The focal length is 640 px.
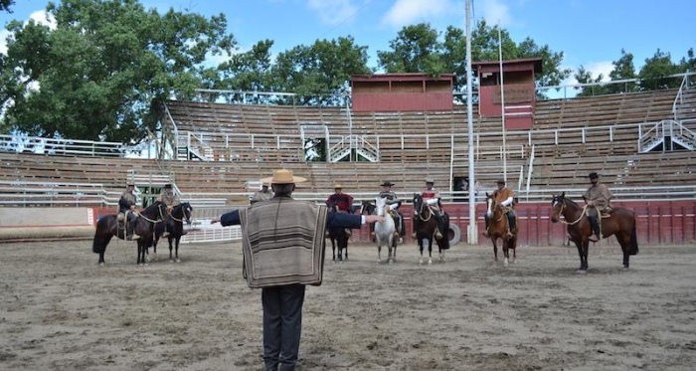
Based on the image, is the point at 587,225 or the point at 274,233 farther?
the point at 587,225

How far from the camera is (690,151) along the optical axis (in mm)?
29781

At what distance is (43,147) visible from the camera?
107 ft

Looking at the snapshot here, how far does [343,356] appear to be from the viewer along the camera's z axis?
6.61 meters

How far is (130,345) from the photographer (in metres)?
7.13

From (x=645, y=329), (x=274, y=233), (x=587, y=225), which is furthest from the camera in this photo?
(x=587, y=225)

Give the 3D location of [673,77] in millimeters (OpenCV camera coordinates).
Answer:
(19713, -6561, 38875)

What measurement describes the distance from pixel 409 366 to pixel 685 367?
8.27 feet

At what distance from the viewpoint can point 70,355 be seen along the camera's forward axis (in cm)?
669

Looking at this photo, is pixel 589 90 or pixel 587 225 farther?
pixel 589 90

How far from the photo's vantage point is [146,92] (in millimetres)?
38281

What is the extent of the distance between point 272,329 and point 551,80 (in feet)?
168

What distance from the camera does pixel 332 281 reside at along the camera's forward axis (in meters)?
12.9

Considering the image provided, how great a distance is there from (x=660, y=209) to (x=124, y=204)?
1890 centimetres

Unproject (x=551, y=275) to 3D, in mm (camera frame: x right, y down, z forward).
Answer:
(4344, 1912, 13719)

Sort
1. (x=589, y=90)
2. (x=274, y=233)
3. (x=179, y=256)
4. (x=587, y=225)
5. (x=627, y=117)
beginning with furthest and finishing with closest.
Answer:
(x=589, y=90) > (x=627, y=117) > (x=179, y=256) > (x=587, y=225) > (x=274, y=233)

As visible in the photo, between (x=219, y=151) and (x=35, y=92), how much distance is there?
10852mm

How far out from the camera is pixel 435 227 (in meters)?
17.2

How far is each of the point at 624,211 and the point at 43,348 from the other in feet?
43.7

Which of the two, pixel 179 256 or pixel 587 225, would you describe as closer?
pixel 587 225

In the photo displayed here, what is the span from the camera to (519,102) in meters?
39.0

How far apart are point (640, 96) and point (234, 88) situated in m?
25.9

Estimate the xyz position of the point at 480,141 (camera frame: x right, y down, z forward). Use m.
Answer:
(7.58, -2.50, 36.66)
